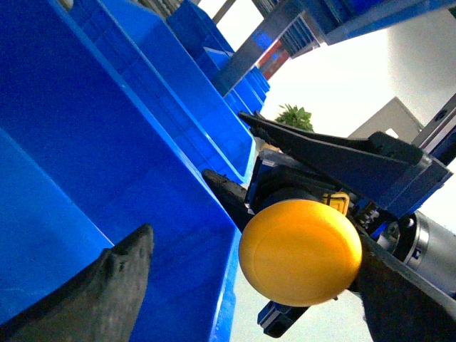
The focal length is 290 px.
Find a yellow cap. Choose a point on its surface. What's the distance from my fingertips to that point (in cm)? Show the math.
Where the fingertips would meet: at (252, 235), depth ≈ 10.2 cm
Yellow cap: at (300, 247), depth ≈ 9.8 cm
Ahead = object depth - fingertip depth = 9.8 - 10.2 = -0.4 cm
Right of the fingertips ≈ 1.6 cm
Down from the fingertips ≈ 0.4 cm
Total distance = sqrt(ahead^2 + right^2 + down^2) = sqrt((-0.4)^2 + 1.6^2 + 0.4^2) = 1.7 cm
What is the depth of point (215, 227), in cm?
34.8
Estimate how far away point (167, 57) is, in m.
0.756
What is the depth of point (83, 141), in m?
0.326
